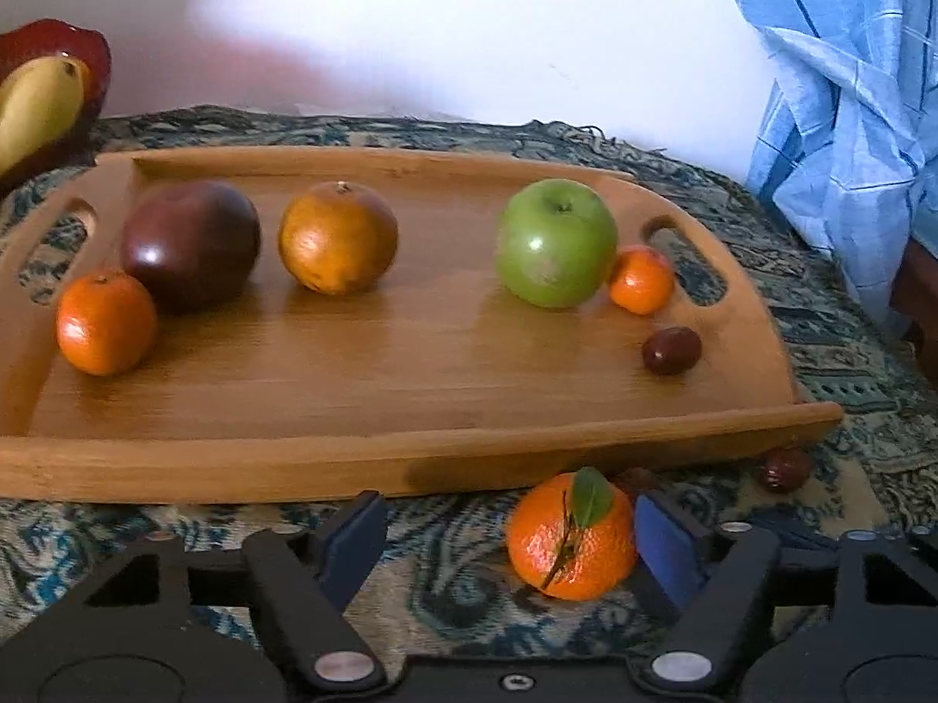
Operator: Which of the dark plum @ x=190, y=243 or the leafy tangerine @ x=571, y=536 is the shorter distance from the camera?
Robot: the leafy tangerine
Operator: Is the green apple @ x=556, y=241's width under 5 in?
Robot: yes
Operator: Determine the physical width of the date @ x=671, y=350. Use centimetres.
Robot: approximately 2.1 cm
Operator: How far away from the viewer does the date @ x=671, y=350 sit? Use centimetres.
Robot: approximately 24.8 cm
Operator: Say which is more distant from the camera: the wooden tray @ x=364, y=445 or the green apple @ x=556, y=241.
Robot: the green apple
